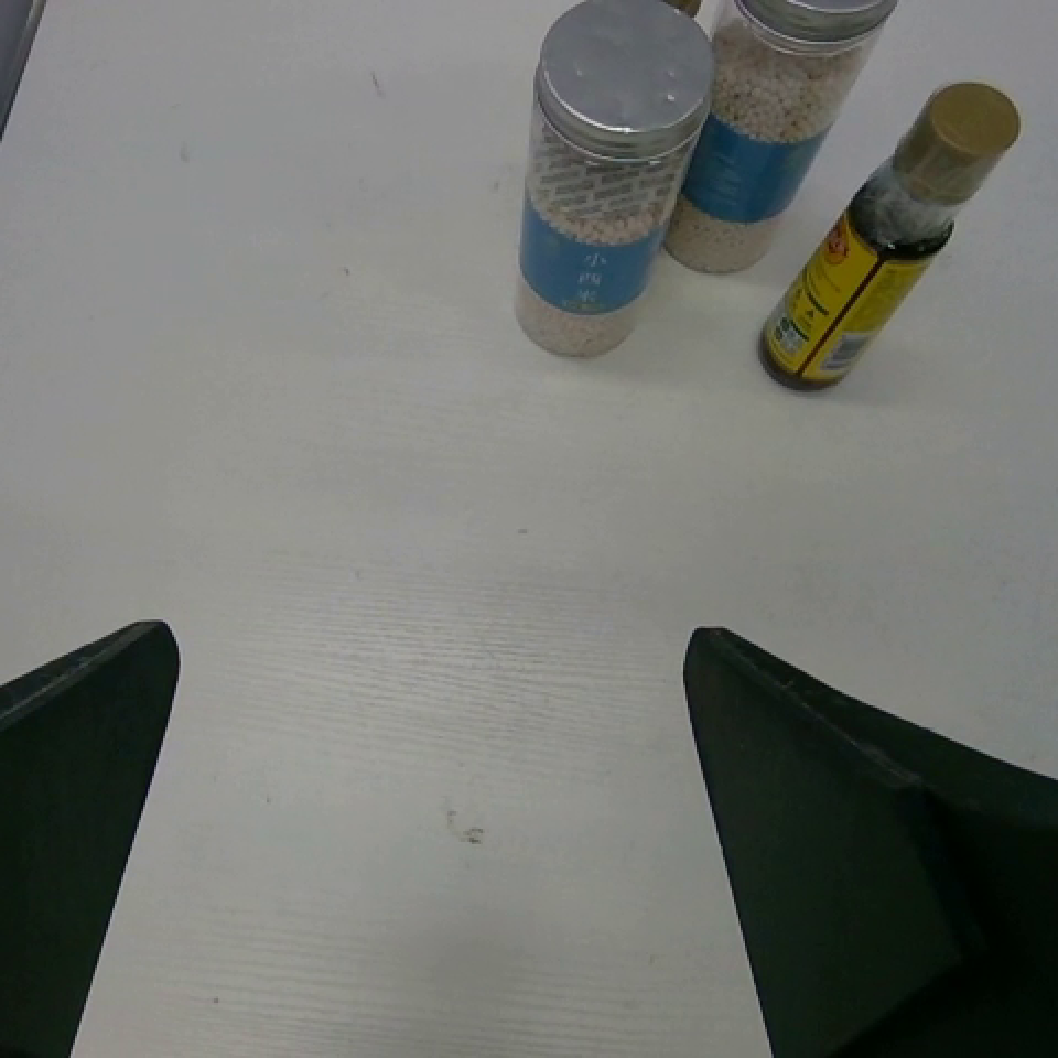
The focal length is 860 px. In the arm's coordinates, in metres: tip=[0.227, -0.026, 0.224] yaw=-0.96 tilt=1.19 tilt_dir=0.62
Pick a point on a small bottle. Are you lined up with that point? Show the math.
Small bottle: pixel (891, 232)
Spot straight below the gripper: (454, 743)
Error right in the picture ≈ 0.151 m
Error up in the picture ≈ 0.162 m
Picture right, in the arm's axes = (cos(yaw), sin(yaw)) = (cos(-0.96), sin(-0.96)) = (0.574, -0.819)
Picture up, in the arm's axes = (-sin(yaw), cos(yaw)) = (0.819, 0.574)
Move = error right × picture right + error up × picture up = 0.151 × (0.574, -0.819) + 0.162 × (0.819, 0.574) = (0.219, -0.031) m
Goal = tip + move = (0.227, -0.026) + (0.219, -0.031) = (0.446, -0.057) m
Distance to move = √(0.219² + (-0.031)²) = 0.221 m
Lined up (within 0.02 m)? 0.221 ≥ 0.02, so no
